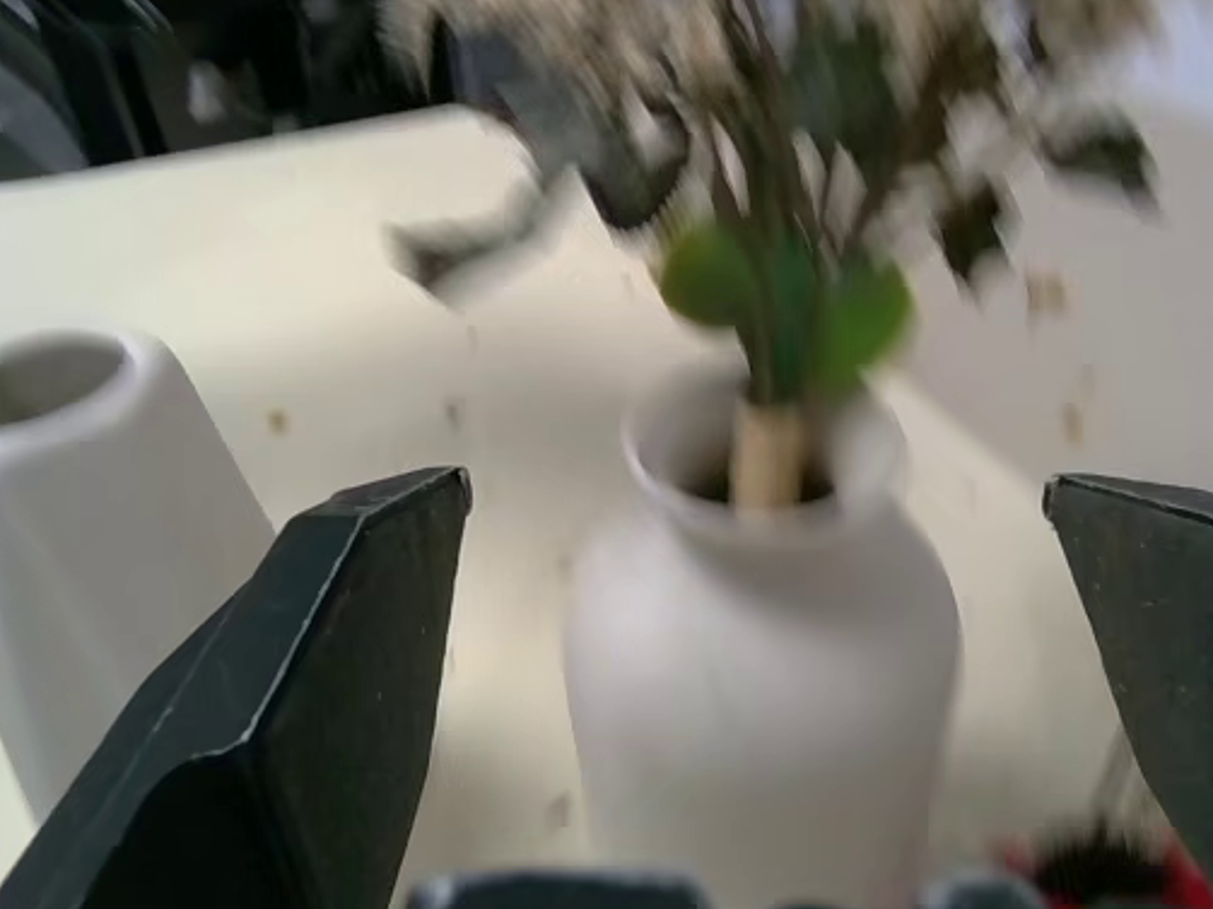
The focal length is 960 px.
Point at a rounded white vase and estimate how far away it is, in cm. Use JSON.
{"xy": [763, 661], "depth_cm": 17.2}
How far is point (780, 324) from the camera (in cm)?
17.2
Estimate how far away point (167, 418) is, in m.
0.180
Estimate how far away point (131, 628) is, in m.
0.182
